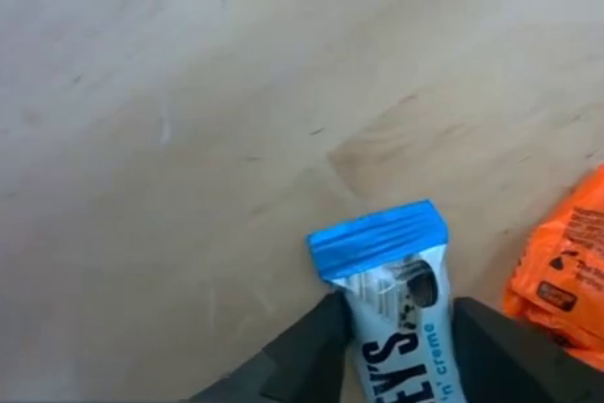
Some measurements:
Query: i need the depth for the bar at column 393, row 328
(in m) Just the number.
Result: 0.099
Query: What lateral offset separates the bar at column 393, row 328 from the gripper's fingertips, in m? Just the number. Count left as positive.
Result: +0.002
